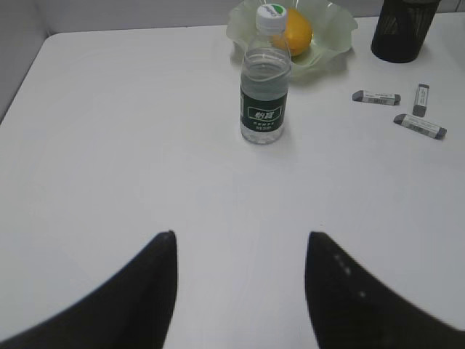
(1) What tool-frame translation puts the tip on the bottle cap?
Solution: Right: 35 mm, up: 83 mm, forward: 293 mm.
